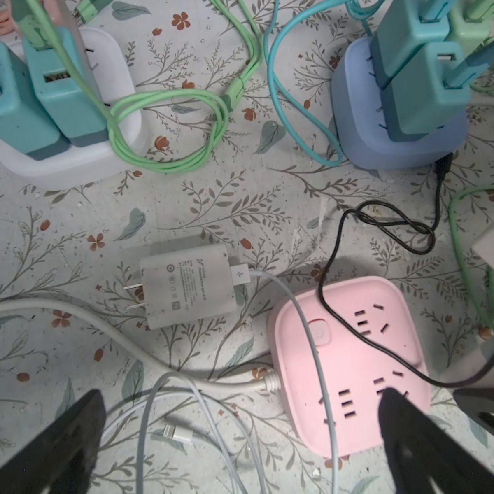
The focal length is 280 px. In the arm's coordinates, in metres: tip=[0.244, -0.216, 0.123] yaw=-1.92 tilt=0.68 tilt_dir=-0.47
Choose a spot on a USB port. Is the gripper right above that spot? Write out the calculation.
USB port: at (52, 78)
Spot straight below the gripper: (223, 354)
Offset right in the image ~ -0.096 m
Offset up in the image ~ 0.143 m
Image right, in the arm's axes = (cos(yaw), sin(yaw)) = (cos(-1.92), sin(-1.92)) = (-0.342, -0.940)
Image up, in the arm's axes = (-sin(yaw), cos(yaw)) = (0.940, -0.342)
Move = offset right * image right + offset up * image up = -0.096 * (-0.342, -0.940) + 0.143 * (0.940, -0.342) = (0.167, 0.041) m
Target = tip + move = (0.244, -0.216) + (0.167, 0.041) = (0.411, -0.175) m
Length of the move = sqrt(0.167**2 + 0.041**2) = 0.172 m
Lined up (within 0.02 m)? 0.172 >= 0.02, so no
